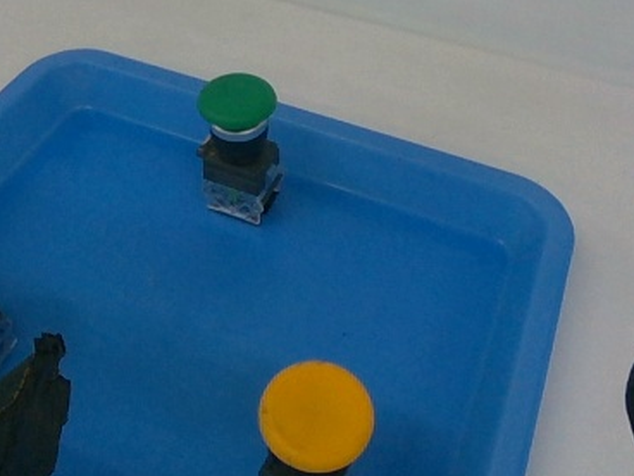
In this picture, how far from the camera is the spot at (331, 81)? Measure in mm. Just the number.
470
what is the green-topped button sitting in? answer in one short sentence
the green-topped button is in a blue tray.
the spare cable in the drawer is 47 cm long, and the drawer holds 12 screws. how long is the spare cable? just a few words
47 cm
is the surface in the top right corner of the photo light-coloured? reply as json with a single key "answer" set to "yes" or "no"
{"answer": "yes"}
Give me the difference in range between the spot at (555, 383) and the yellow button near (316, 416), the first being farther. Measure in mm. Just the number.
97
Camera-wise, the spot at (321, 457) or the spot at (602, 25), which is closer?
spot at (321, 457)
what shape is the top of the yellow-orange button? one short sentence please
it's round.
